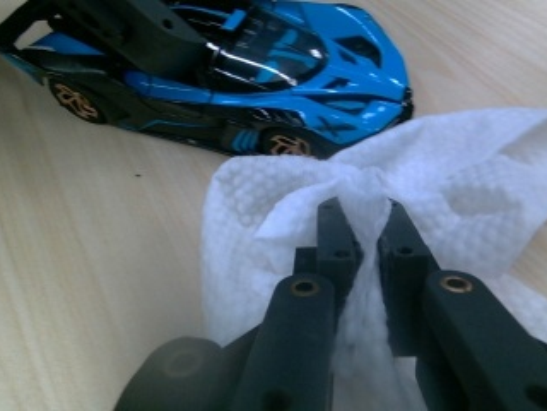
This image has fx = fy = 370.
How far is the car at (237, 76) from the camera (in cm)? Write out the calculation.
True size ~ 14.1 cm
Edges: (20, 68), (408, 83)
Size in the image = sqrt((408 - 20)**2 + (83 - 68)**2) = 388 px
Depth = focal length * true size / size in the image = 370 * 14.1 / 388 = 13.4 cm
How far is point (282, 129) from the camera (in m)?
0.12
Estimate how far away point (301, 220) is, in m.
0.09
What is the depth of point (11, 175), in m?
0.14
